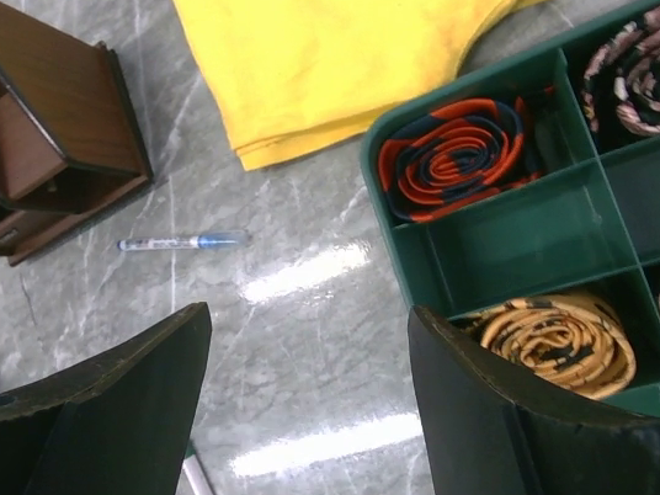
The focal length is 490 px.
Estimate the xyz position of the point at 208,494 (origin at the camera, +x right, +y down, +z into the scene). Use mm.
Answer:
(-106, 216, 416)

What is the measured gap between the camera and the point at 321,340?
0.381 meters

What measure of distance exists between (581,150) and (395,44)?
5.36 inches

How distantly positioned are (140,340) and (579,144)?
27.4 centimetres

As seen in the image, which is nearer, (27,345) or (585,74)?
(585,74)

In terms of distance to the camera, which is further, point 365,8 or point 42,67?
point 42,67

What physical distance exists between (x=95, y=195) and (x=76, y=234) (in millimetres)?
58

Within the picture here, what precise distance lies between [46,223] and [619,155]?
0.471 meters

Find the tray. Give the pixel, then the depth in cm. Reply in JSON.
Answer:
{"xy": [511, 245], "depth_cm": 32.8}

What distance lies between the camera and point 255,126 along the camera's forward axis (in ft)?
1.194

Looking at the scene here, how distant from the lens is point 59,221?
45.8 cm

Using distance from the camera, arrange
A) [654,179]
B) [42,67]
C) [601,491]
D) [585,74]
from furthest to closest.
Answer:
[42,67] > [654,179] > [585,74] > [601,491]

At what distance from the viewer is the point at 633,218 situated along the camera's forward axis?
0.305m

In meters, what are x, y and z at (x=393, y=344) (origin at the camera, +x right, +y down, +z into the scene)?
(0.047, 0.072, 0.361)

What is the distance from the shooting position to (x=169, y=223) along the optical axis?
435 mm

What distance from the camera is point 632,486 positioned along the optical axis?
0.149 ft

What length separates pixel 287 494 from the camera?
0.391m

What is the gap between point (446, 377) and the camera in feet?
0.332
